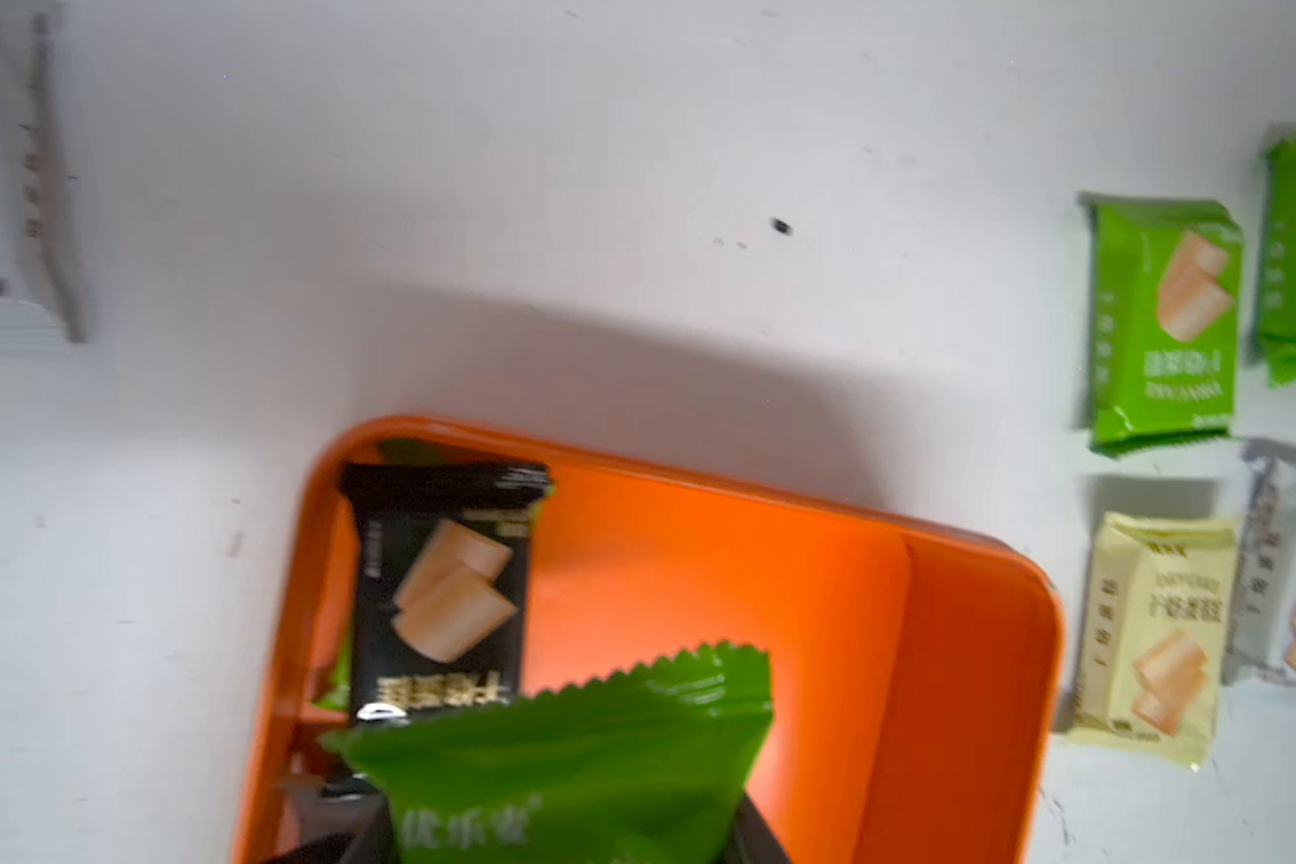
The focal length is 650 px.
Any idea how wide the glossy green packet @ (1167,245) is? Approx. 0.046 m
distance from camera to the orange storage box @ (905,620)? Approx. 0.212 m
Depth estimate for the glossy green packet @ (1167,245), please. Approx. 0.204 m
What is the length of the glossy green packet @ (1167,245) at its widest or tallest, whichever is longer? Approx. 0.075 m
